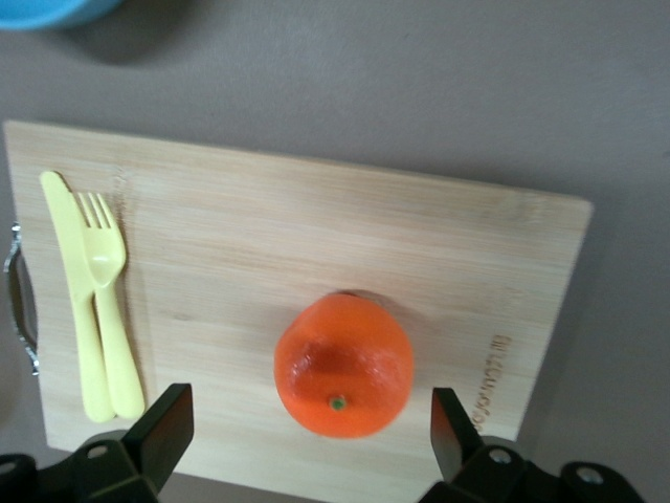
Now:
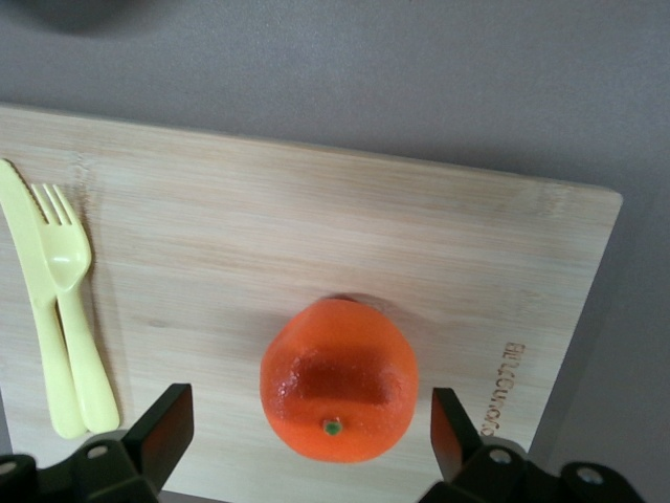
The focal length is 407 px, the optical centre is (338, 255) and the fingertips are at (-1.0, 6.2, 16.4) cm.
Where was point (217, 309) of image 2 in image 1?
[235, 304]
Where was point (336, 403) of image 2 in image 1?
[341, 383]
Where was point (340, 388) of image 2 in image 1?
[345, 369]
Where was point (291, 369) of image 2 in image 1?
[302, 352]
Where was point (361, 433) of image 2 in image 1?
[363, 409]
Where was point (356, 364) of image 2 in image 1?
[358, 348]
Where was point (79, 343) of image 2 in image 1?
[111, 334]
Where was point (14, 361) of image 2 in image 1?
[52, 351]
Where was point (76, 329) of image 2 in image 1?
[110, 322]
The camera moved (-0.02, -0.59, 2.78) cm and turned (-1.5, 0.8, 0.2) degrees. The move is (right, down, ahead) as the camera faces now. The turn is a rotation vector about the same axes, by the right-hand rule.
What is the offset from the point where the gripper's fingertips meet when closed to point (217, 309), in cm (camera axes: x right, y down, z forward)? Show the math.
Same point in image 1: (235, 304)
Lens distortion: small
Corrected for the turn = (235, 304) rotated by (1.5, -0.8, -0.2) degrees = (229, 294)
Parallax in y = 294 - 309 = -15 px
Pixels from centre = 294 - 255 = 39 px
Depth = (focal length * move down - pixels from centre * move ahead) / parallax = (407 * (-0.59) - 39 * 2.78) / (-15) = (-240.13 - 108.42) / (-15) = -348.55 / (-15) = 23.2 cm
Right of the camera = (x - centre x) * depth / focal length = (217 - 338) * 23.2 / 407 = -6.9 cm
Down from the camera = (y - centre y) * depth / focal length = (309 - 255) * 23.2 / 407 = 3.1 cm
From the fingertips = (right, down, depth) - fingertips = (-6.9, 3.1, 23.2) - (-1.0, 6.2, 16.4) = (-5.9, -3.1, 6.8) cm
Would the fingertips close on that exact spot? no
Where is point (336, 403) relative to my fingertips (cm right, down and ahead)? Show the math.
Same point in image 1: (341, 383)
Lens distortion: small
Corrected for the turn = (341, 383) rotated by (1.5, -0.8, -0.2) degrees = (336, 371)
Parallax in y = 371 - 403 = -32 px
Pixels from centre = 371 - 255 = 116 px
Depth = (focal length * move down - pixels from centre * move ahead) / parallax = (407 * (-0.59) - 116 * 2.78) / (-32) = (-240.13 - 322.48) / (-32) = -562.61 / (-32) = 17.6 cm
Right of the camera = (x - centre x) * depth / focal length = (336 - 338) * 17.6 / 407 = -0.1 cm
Down from the camera = (y - centre y) * depth / focal length = (403 - 255) * 17.6 / 407 = 6.4 cm
From the fingertips = (right, down, depth) - fingertips = (-0.1, 6.4, 17.6) - (-1.0, 6.2, 16.4) = (0.9, 0.2, 1.2) cm
Would the fingertips close on that exact spot? maybe
